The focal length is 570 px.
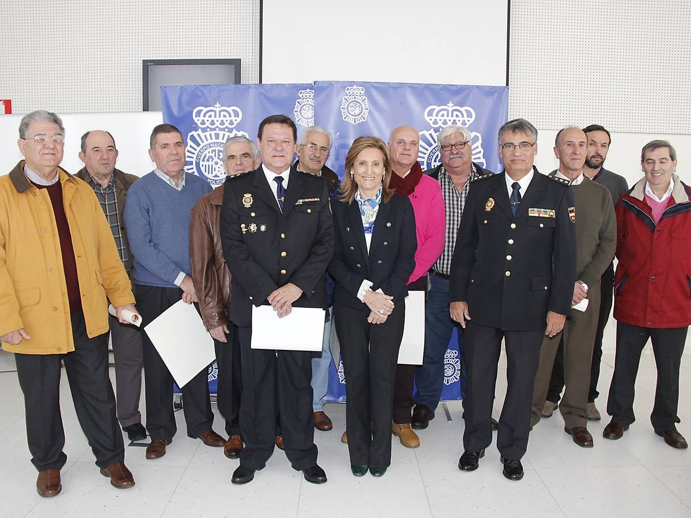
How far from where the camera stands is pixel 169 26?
17.1 feet

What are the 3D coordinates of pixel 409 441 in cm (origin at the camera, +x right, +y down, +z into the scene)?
(38, 107, 334)

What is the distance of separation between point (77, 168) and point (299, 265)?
9.24 feet

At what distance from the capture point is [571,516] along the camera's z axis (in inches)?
104

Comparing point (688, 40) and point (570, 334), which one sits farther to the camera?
point (688, 40)

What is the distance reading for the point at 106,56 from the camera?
5.28m

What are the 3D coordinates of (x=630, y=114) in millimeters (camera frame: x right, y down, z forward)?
(2646, -1346, 5317)

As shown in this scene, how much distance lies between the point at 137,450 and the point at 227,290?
112 cm

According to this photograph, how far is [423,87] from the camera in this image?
12.3ft

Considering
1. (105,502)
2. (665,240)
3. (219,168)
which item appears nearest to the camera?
(105,502)

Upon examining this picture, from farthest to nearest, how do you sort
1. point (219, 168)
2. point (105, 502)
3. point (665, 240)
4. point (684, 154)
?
point (684, 154), point (219, 168), point (665, 240), point (105, 502)

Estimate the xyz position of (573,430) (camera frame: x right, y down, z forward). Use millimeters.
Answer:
(1386, 1044, 3470)

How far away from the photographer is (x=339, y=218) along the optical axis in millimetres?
2904

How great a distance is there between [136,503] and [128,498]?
0.07 meters

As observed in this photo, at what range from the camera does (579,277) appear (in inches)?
131

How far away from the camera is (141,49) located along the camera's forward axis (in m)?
5.25

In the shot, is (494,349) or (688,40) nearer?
(494,349)

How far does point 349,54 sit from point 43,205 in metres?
3.25

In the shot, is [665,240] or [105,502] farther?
[665,240]

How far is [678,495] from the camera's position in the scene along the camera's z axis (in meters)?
2.84

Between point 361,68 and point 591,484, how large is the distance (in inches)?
147

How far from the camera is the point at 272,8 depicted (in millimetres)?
4984

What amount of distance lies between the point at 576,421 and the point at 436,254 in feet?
4.52
